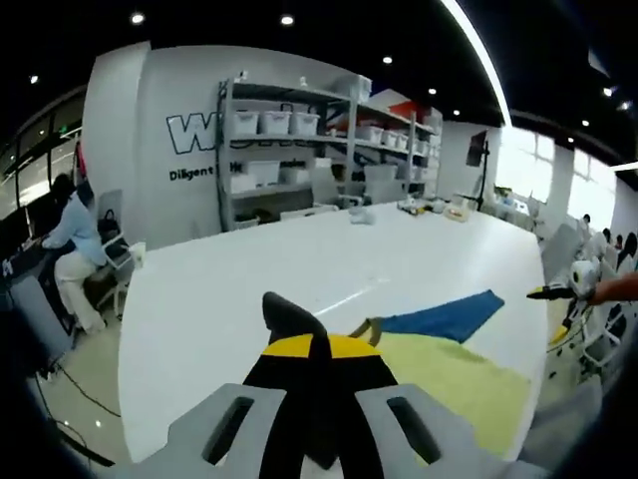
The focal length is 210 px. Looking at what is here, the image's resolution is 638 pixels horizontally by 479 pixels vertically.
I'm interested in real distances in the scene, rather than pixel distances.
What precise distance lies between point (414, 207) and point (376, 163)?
274.9cm

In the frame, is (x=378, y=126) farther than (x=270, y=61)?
Yes

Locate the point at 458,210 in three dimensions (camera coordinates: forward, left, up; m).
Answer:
(1.394, -1.043, 0.224)

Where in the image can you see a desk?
(227, 299)

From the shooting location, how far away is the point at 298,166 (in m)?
2.84

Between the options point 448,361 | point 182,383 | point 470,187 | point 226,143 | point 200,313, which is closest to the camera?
point 182,383

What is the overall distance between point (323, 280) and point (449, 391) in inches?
17.30

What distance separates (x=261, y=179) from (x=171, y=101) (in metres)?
1.48

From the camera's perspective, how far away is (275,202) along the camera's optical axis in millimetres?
2657

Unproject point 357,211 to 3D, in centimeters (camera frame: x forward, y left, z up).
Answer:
(113.8, -18.5, 15.2)

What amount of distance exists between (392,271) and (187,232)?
7.754 feet

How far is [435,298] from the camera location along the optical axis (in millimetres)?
520

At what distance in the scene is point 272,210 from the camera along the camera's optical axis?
8.715 ft

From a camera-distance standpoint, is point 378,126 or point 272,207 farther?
point 378,126

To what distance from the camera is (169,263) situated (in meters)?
0.61

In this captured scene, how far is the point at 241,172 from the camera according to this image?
224.9 centimetres

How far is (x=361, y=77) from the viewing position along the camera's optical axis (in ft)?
7.46

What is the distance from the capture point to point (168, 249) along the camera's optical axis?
2.302 feet
